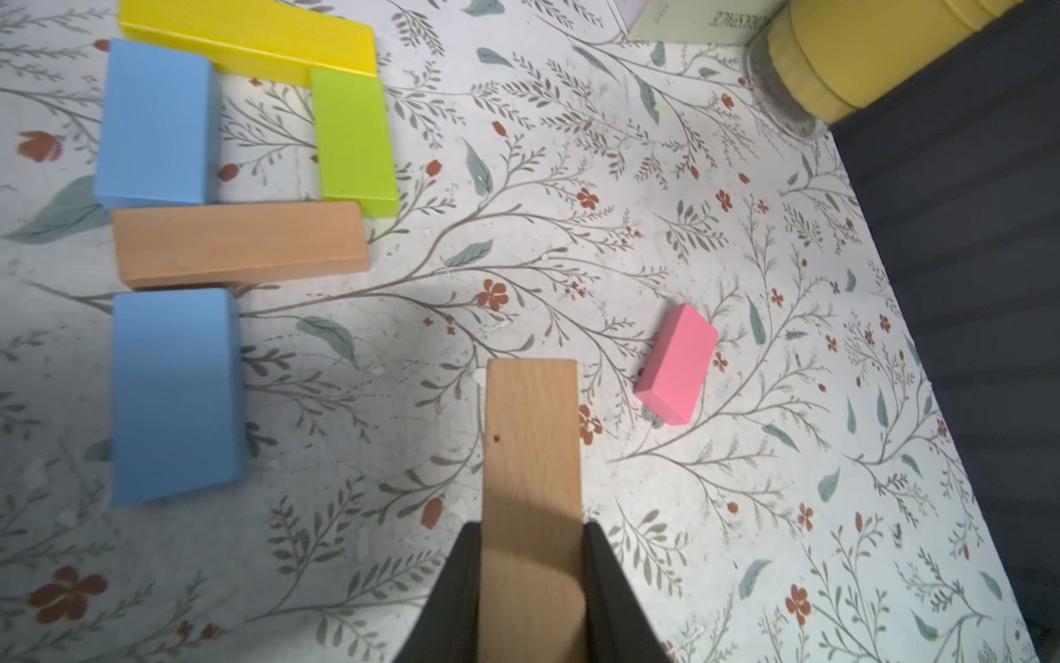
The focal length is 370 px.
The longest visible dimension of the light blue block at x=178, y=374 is 6 centimeters.
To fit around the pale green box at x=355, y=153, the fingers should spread 3 centimeters.
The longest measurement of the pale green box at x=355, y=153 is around 6 centimeters.
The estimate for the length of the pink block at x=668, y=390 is 6 centimeters.
